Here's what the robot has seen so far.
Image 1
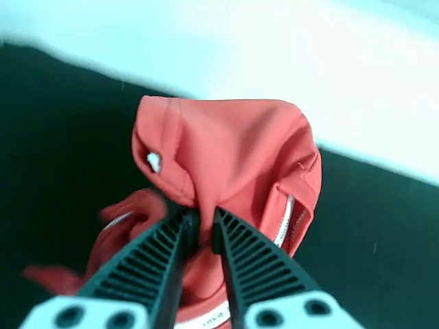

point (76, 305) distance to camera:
74 millimetres
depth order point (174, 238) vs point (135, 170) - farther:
point (135, 170)
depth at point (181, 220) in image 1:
128 millimetres
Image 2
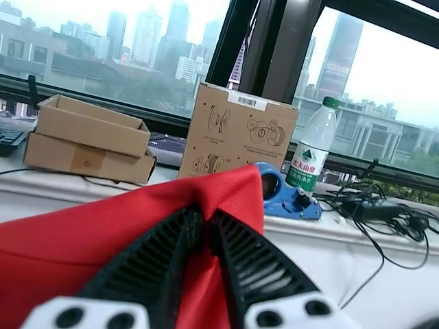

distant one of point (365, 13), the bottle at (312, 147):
point (365, 13)
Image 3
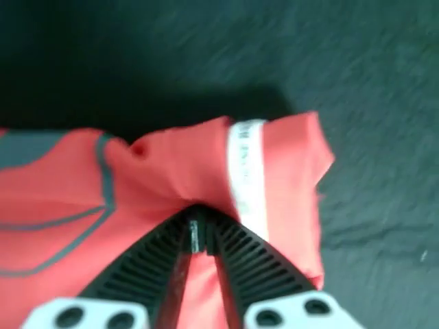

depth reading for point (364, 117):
141 millimetres
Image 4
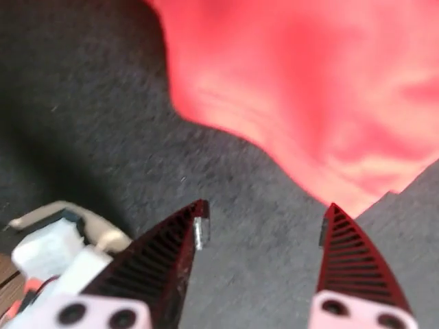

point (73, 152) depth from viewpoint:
184 millimetres
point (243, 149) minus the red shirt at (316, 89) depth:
22 millimetres
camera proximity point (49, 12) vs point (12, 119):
point (49, 12)
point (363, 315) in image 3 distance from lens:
161 millimetres
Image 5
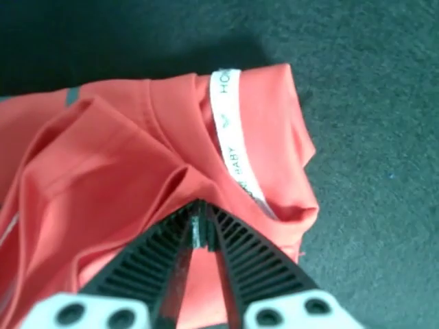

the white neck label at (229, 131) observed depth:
119 millimetres
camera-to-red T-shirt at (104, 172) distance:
125 millimetres
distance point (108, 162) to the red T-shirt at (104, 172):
5 millimetres
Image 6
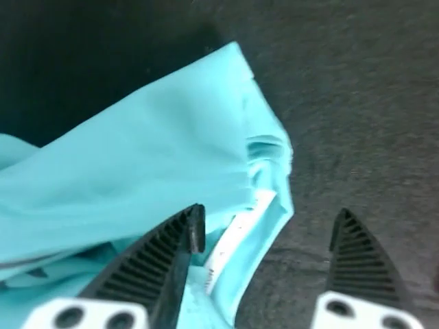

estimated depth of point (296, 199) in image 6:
179 millimetres
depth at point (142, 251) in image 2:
100 millimetres
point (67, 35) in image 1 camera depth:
506 millimetres
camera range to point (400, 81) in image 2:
875 millimetres
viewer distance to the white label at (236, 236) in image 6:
168 millimetres
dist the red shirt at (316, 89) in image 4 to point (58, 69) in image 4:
125 millimetres
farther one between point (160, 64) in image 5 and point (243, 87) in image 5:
point (160, 64) in image 5
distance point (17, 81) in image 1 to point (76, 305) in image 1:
498 millimetres
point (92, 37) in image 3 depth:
132 millimetres
